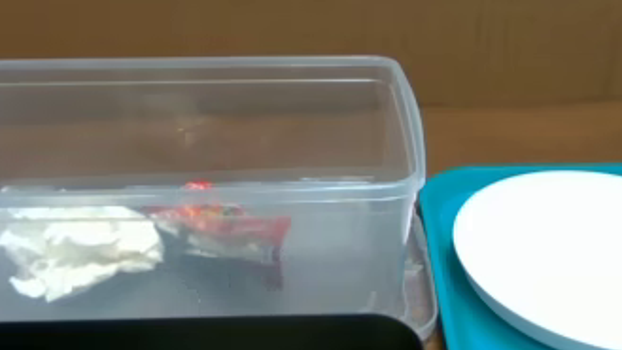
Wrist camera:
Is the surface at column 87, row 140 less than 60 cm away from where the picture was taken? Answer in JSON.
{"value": true}
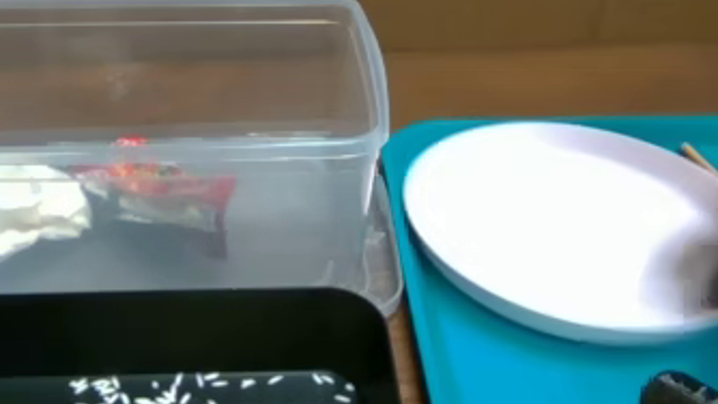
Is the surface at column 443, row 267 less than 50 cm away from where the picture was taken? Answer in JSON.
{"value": true}
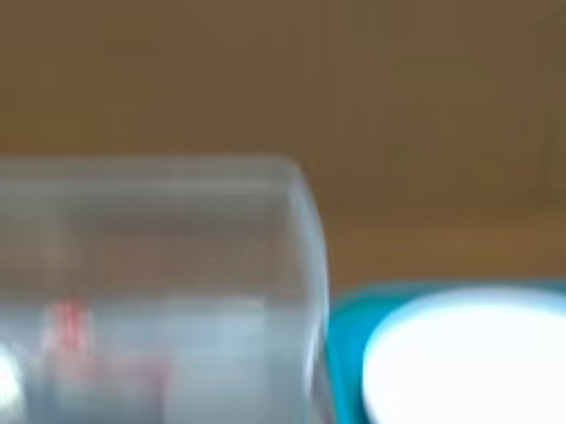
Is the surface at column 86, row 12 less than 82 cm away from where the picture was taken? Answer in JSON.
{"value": true}
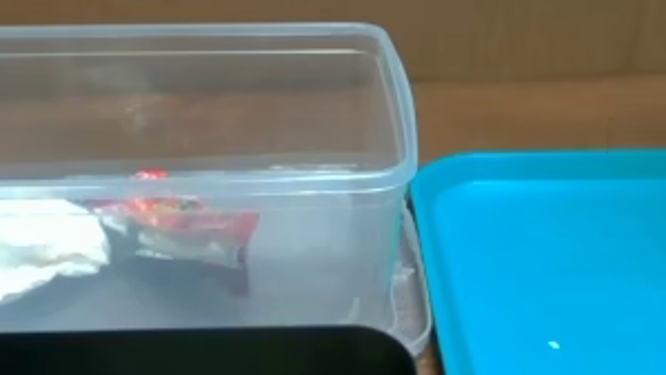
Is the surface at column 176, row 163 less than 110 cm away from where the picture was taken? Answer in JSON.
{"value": true}
